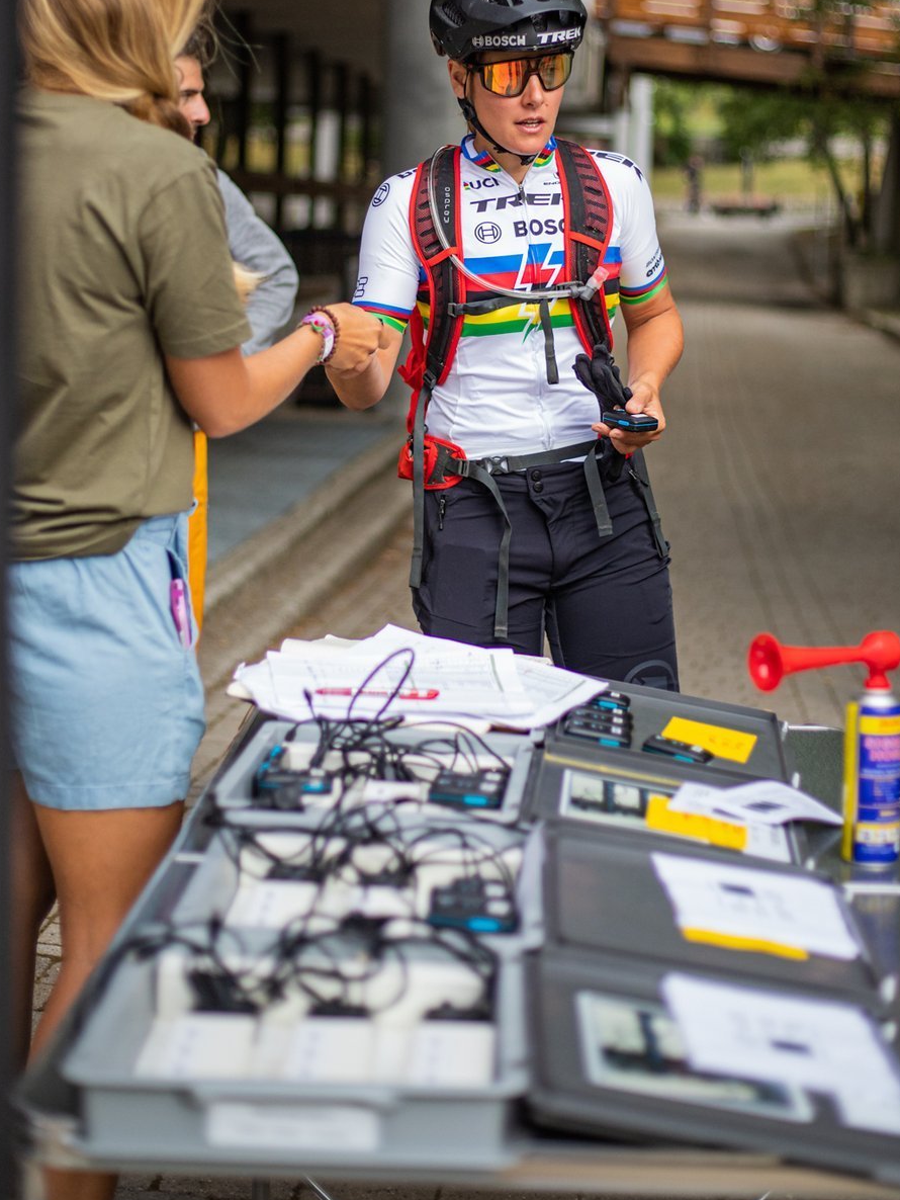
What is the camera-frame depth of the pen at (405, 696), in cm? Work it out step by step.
Edges: (314, 693), (438, 694)
Real size parallel to the image plane ≈ 18.4 cm
Size in pixels = sqrt((438 - 314)^2 + (694 - 693)^2) = 124 px
Focal length ≈ 1810 px
Distance from the camera = focal length * real size / size in pixels = 1810 * 18.4 / 124 = 268.6 cm
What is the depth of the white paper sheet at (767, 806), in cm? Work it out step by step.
Edges: (671, 799), (842, 820)
Real size parallel to the image plane ≈ 23.4 cm
Size in pixels = sqrt((842 - 671)^2 + (820 - 799)^2) = 172 px
Distance from the camera = focal length * real size / size in pixels = 1810 * 23.4 / 172 = 246.2 cm
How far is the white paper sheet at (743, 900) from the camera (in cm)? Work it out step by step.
Edges: (652, 855), (859, 956)
Real size parallel to the image plane ≈ 27.0 cm
Size in pixels = sqrt((859 - 652)^2 + (956 - 855)^2) = 230 px
Distance from the camera = focal length * real size / size in pixels = 1810 * 27.0 / 230 = 212.5 cm
